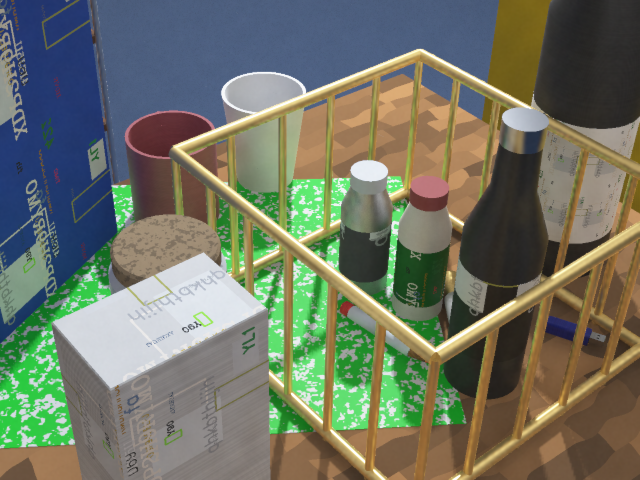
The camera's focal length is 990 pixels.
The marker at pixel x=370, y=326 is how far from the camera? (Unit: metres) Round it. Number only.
0.80
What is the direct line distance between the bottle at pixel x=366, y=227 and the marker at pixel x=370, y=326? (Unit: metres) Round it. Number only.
0.08
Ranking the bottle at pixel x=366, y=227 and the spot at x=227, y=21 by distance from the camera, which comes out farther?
spot at x=227, y=21
